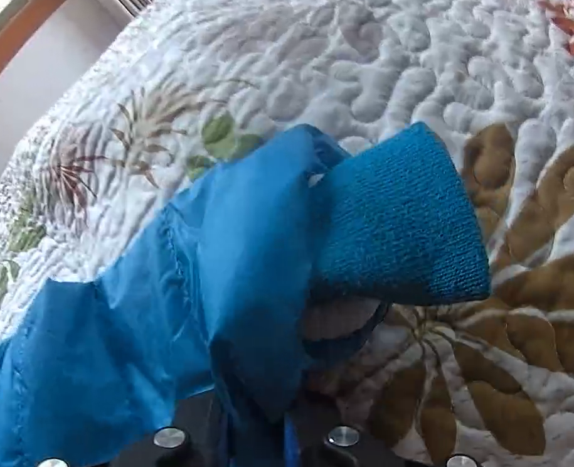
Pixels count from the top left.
please estimate depth for pixel x=517, y=88
Measure in centimeters.
Roughly 15.2 centimeters.
I'm wondering how far pixel x=228, y=51 is from pixel x=414, y=316. Measure in centimeters.
Roughly 18.3 centimeters.
Which is further off, pixel x=414, y=316 or pixel x=228, y=51?
Pixel x=228, y=51.
Which one is less deep in the scene, pixel x=198, y=30 or pixel x=62, y=24?
Pixel x=198, y=30.
